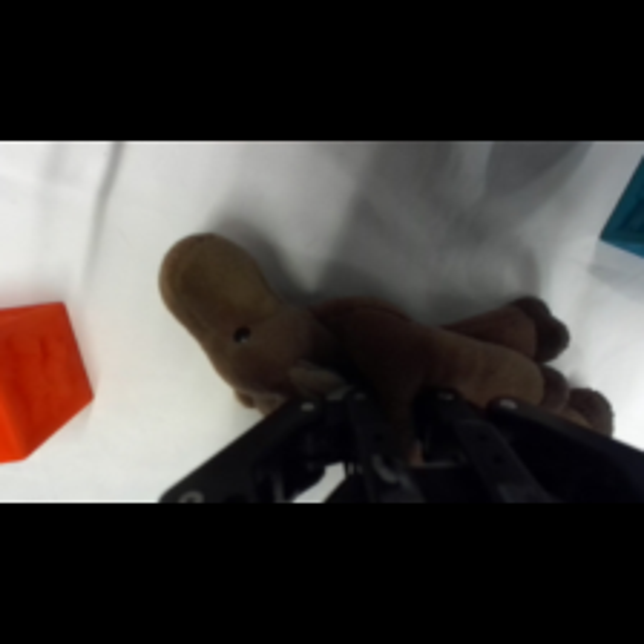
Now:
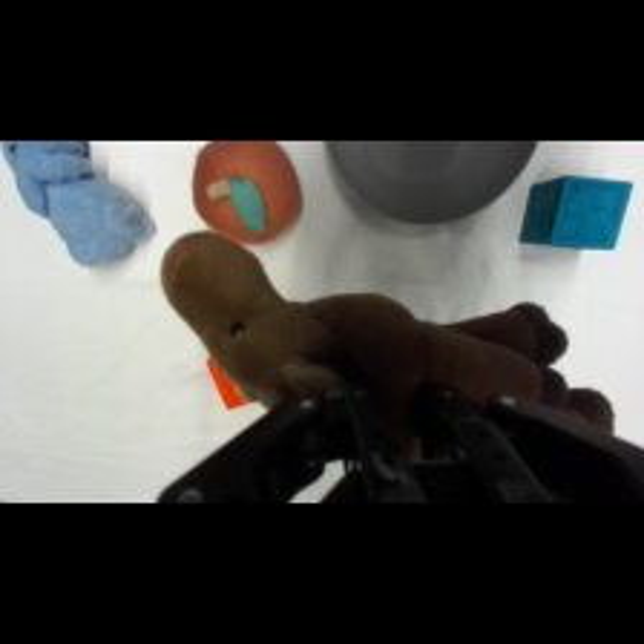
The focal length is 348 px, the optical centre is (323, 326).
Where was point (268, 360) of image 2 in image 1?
moved
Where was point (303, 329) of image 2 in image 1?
moved
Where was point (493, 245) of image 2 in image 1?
[552, 233]
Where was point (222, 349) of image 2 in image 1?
moved
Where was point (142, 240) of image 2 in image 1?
out of view
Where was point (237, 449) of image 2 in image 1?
on the gripper
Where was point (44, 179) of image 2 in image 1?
out of view
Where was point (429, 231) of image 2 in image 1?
[443, 171]
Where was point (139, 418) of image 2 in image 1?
out of view
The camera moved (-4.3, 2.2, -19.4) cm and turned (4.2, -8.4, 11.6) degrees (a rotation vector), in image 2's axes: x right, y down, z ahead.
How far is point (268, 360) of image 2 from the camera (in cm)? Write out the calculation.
Same point in image 1: it moved, so can't triangulate
Estimated depth: about 13.6 cm
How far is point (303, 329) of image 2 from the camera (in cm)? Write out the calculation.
Same point in image 1: it moved, so can't triangulate
Estimated depth: about 13.8 cm
